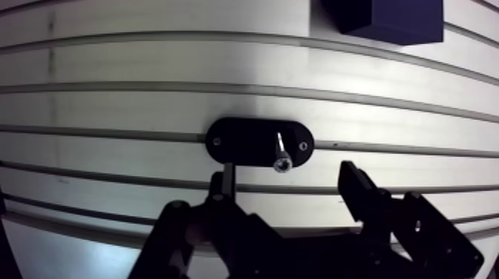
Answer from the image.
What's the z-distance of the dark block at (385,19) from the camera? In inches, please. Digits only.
7.2
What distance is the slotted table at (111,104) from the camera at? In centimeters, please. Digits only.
27.0
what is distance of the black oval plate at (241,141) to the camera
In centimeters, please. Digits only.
26.6
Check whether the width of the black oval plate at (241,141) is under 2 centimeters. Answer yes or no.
No.
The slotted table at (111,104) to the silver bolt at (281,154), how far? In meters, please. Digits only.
0.176
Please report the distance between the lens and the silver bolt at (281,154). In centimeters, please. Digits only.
23.0
